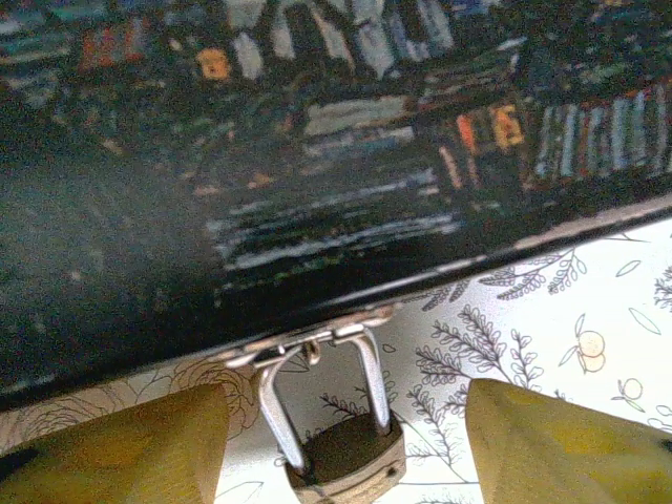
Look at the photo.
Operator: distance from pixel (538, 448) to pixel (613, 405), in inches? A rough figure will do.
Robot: approx. 4 in
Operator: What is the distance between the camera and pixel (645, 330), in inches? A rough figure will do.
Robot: approx. 5 in
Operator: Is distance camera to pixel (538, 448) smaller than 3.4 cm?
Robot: no
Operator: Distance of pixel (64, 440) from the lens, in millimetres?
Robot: approx. 68 mm
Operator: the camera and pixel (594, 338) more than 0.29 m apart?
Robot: no
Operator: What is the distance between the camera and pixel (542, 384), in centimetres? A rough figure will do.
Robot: approx. 13 cm
